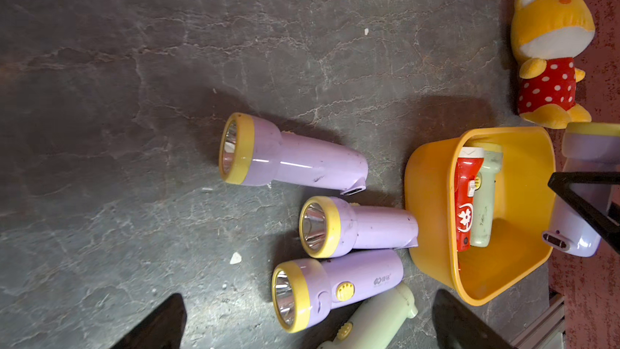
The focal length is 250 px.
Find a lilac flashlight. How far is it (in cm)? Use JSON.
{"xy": [315, 287], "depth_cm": 18.0}
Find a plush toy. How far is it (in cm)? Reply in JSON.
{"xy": [551, 25], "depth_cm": 35.1}
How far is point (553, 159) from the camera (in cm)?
33.7
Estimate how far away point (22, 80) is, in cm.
13.8
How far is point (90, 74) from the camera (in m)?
0.15
